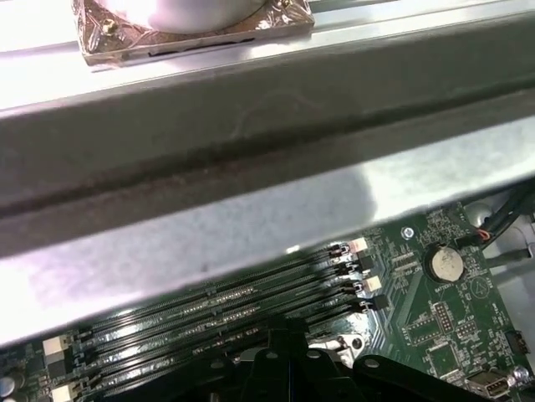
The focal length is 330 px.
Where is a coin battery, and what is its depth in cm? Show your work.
Pixel: (444, 265)
Edge pixels: (435, 280), (451, 247)
Apparent size = sqrt((451 - 435)^2 + (280 - 247)^2) = 37 px
Real size: about 2.2 cm
Distance = focal length * real size / apparent size = 330 * 2.2 / 37 = 19.6 cm
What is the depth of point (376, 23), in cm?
25.4
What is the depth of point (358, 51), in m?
0.04
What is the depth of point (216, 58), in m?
0.23
